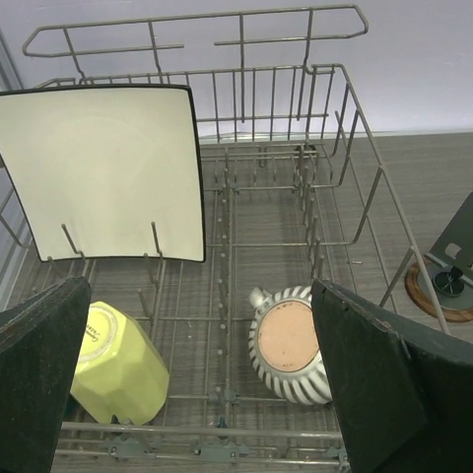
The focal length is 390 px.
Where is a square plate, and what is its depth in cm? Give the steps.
Position in the image: (101, 158)
Edge pixels: (11, 179), (200, 170)
Size in the image = √((200 - 11)² + (179 - 170)²) = 189 px
True size ≈ 20.9 cm
Depth = focal length · true size / size in the image = 390 · 20.9 / 189 = 43.1 cm
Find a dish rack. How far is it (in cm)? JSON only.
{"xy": [299, 189], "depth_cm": 59.4}
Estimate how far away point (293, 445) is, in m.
0.374
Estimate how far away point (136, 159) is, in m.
0.399
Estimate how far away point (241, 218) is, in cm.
57.5
